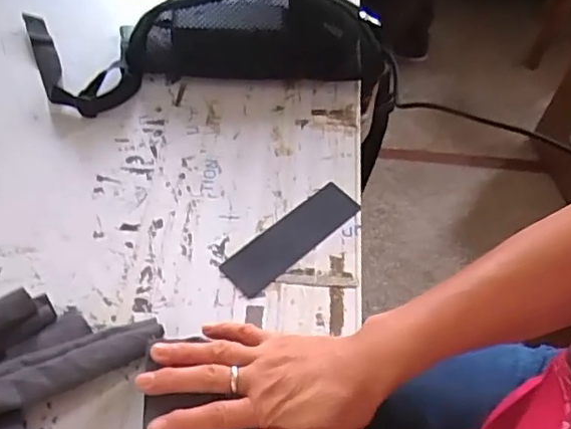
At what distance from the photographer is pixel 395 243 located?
148.6 centimetres

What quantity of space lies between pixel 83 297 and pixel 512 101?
181.1cm

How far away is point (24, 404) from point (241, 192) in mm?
273

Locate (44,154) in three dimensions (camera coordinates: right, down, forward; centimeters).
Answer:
(-25.0, -6.2, 61.4)

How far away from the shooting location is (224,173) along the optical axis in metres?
0.608

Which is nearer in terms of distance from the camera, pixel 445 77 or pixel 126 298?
pixel 126 298

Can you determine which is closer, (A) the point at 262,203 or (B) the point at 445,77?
(A) the point at 262,203

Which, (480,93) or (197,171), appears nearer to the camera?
(197,171)

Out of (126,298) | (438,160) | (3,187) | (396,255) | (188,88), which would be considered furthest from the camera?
(438,160)

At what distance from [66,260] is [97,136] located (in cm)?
15.3

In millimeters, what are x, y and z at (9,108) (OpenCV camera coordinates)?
(-304, -116, 653)

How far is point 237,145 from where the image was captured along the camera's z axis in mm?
633

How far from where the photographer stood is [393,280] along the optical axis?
142.9 cm

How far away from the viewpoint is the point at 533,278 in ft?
1.371

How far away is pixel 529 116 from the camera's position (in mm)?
2007

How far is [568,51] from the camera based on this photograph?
1.936 m

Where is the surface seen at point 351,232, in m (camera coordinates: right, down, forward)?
(0.064, 0.018, 0.571)

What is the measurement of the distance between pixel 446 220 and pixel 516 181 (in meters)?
0.267

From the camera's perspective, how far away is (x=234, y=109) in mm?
665

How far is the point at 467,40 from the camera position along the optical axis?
191.2cm

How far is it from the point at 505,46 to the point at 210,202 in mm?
1640

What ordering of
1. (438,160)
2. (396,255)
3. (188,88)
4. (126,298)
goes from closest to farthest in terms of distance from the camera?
(126,298) < (188,88) < (396,255) < (438,160)

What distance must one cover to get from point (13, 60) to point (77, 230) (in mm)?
273
